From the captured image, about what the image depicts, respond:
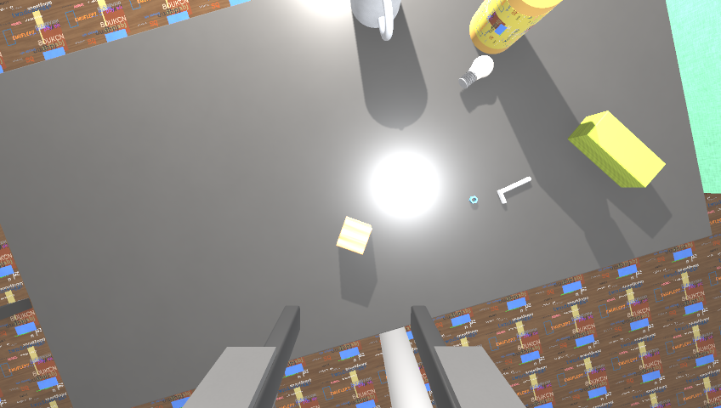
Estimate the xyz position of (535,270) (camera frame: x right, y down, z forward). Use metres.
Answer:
(0.259, 0.099, 0.420)

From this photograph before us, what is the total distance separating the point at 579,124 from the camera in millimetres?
406

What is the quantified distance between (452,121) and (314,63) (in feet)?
0.688

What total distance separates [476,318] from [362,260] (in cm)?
113.3

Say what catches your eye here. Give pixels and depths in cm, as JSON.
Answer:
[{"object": "block", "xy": [354, 235], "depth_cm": 37.2}, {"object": "hex key", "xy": [511, 187], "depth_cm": 40.4}, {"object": "bulb", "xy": [477, 70], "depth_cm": 37.4}]

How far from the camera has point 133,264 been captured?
404mm

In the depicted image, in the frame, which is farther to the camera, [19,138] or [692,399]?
[692,399]

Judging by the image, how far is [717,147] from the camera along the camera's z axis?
22.70 inches

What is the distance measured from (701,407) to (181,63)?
2.435 metres

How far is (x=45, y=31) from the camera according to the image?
1172mm

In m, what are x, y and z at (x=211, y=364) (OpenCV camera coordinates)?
(-0.220, 0.236, 0.417)

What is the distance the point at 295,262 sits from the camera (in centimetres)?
41.0

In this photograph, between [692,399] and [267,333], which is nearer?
[267,333]

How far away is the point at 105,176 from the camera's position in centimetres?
39.4

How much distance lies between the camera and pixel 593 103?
404 millimetres

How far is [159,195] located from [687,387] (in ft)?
7.441

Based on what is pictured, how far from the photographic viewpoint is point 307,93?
393 millimetres
